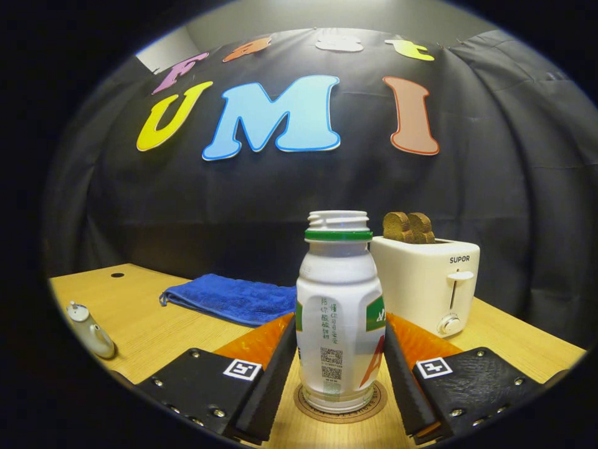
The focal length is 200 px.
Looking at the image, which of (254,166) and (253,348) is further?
(254,166)

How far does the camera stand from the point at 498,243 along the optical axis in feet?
1.099

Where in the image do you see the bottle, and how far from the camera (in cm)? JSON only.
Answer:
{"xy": [339, 312], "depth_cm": 8.9}

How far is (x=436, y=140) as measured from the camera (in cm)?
41.1

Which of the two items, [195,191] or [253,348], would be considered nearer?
[253,348]

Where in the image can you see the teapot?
(90, 330)

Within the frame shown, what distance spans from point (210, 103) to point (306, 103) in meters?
0.326

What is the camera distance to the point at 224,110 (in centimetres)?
48.0

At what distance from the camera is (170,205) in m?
0.521

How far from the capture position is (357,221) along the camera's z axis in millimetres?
100

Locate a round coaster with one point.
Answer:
(342, 416)

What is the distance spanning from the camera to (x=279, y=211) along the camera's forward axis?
0.468 m

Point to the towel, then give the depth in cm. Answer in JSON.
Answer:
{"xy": [230, 300], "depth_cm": 36.1}

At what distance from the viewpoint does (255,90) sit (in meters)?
0.468

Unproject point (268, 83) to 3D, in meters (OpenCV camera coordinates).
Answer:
(-0.121, -0.487, 0.465)

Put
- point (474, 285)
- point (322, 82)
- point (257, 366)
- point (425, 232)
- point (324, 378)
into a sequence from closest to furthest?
point (257, 366)
point (324, 378)
point (474, 285)
point (425, 232)
point (322, 82)

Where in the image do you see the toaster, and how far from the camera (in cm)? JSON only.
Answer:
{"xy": [429, 287], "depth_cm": 19.0}

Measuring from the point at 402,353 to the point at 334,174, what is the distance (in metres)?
0.430

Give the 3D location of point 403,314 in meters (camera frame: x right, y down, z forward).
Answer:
(0.134, 0.138, 0.212)

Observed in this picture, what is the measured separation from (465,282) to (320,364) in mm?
222

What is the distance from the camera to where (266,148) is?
465 mm

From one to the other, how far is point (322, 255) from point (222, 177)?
471 millimetres
